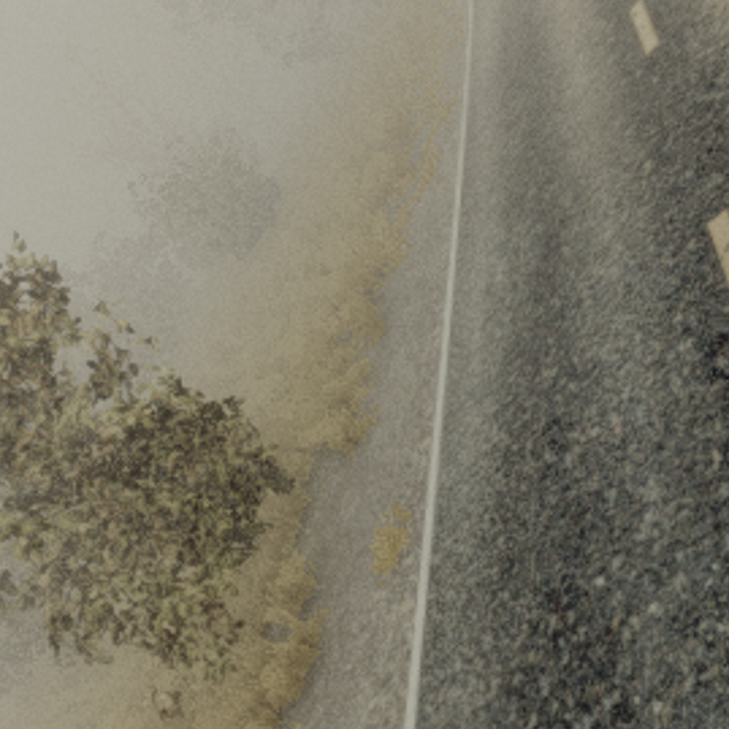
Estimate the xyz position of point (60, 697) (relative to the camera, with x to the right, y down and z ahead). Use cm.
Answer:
(-611, 659, 1781)

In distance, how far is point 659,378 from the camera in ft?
19.6

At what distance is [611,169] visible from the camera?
27.5ft

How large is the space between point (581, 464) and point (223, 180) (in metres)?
24.1

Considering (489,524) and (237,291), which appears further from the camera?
(237,291)

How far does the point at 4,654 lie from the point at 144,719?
8557 millimetres

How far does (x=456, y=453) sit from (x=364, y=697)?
229 centimetres

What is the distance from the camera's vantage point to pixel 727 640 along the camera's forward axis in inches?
175

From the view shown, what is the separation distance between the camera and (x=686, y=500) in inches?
204

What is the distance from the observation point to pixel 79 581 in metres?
9.58

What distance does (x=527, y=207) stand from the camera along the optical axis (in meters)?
9.87

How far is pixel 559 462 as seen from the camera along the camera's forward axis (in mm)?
6577

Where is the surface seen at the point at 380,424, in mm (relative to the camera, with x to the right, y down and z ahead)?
(192, 705, 11046)

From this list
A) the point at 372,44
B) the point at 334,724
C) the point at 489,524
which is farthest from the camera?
the point at 372,44

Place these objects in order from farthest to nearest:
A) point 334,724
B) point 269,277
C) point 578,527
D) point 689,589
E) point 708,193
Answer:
point 269,277 > point 334,724 > point 708,193 > point 578,527 > point 689,589

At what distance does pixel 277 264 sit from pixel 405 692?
730 inches

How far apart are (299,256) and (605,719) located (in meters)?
17.9

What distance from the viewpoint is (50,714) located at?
17.8 metres

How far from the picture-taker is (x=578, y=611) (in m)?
5.54

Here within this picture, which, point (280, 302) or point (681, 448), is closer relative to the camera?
point (681, 448)

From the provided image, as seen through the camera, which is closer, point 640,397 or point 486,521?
point 640,397

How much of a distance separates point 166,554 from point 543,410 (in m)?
3.69
